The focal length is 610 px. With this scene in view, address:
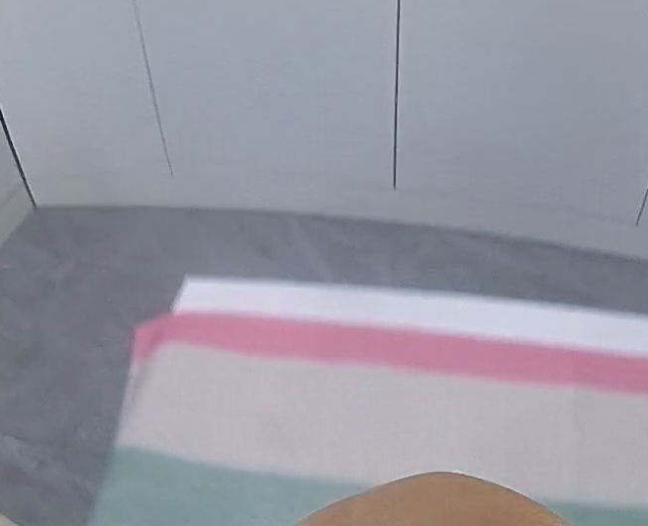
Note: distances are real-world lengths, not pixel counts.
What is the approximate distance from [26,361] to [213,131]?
0.552 m

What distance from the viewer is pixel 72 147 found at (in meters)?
1.262

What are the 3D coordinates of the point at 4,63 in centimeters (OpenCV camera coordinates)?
(-69.3, -46.5, 114.5)

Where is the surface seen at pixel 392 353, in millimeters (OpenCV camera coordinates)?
(42, 56, 371)

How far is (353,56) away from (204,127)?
33.1 centimetres

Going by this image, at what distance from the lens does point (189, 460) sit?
32.3 centimetres

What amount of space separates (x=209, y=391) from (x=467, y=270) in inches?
31.74

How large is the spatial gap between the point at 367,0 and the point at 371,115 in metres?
0.217

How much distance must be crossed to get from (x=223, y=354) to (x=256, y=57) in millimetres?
781

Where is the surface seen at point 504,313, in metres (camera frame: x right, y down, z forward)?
(0.119, 0.032, 0.391)

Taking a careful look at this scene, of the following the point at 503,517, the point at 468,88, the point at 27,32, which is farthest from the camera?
the point at 27,32

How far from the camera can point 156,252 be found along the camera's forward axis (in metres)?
1.208

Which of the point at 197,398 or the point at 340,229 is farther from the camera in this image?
the point at 340,229

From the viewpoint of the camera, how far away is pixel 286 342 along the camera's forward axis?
1.262ft

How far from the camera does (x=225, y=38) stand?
3.350 ft

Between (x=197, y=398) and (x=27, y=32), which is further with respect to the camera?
(x=27, y=32)

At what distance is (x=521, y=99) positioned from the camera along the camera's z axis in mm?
959

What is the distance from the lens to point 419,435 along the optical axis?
326 mm

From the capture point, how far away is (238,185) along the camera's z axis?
4.058ft

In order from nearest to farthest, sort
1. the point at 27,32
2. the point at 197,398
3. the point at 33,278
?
the point at 197,398 → the point at 27,32 → the point at 33,278

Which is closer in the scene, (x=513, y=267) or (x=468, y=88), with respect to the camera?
(x=468, y=88)

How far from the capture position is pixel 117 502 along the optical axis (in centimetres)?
30.3

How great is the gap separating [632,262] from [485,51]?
51.0cm
